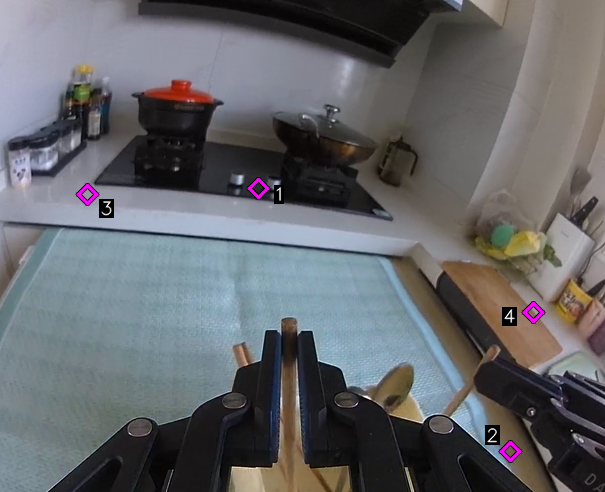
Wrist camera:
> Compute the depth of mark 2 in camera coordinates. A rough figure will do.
33 centimeters.
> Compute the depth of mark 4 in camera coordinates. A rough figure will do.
I'd estimate 57 centimeters.
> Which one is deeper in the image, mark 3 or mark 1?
Mark 1 is more distant.
